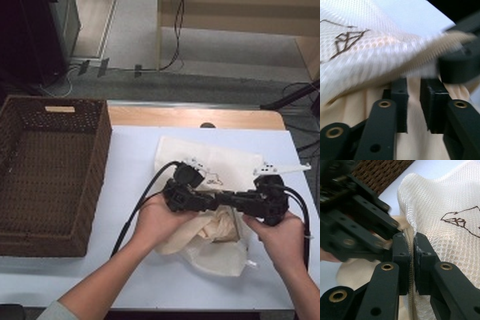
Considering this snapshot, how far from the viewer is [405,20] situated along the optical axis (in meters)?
0.269

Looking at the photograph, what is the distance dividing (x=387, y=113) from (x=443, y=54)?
0.045m

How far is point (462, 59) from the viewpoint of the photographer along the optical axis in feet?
0.242

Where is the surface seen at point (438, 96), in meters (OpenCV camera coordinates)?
(0.020, 0.008, 0.075)

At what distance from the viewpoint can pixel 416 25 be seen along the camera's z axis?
10.78 inches

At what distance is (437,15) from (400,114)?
0.292m

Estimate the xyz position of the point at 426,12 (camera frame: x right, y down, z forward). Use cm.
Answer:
(5.6, -13.9, 30.0)

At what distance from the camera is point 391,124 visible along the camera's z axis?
5.4 cm

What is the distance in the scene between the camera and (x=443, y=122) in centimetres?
7.6

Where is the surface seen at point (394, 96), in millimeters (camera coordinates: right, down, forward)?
(-3, 9, 76)

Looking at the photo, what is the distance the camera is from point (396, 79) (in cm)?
9.1

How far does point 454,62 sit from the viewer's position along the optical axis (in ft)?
0.248

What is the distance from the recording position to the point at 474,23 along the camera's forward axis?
0.300 feet

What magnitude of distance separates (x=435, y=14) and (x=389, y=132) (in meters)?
0.315

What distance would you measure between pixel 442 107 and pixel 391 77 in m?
0.036

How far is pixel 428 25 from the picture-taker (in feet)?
0.942

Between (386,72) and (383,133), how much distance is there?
4.5cm
